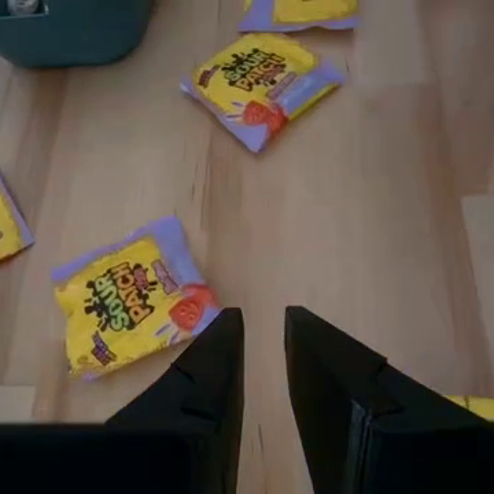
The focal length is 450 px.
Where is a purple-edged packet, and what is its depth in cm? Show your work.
Pixel: (133, 294)
Endpoints: (66, 328), (196, 268)
Size in pixels = √((196 − 66)² + (328 − 268)²) = 143 px
True size ≈ 7.7 cm
Depth = focal length × true size ÷ size in pixels = 450 × 7.7 ÷ 143 = 24.2 cm
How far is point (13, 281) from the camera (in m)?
0.271
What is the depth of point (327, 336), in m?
0.086
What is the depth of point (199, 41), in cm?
31.5
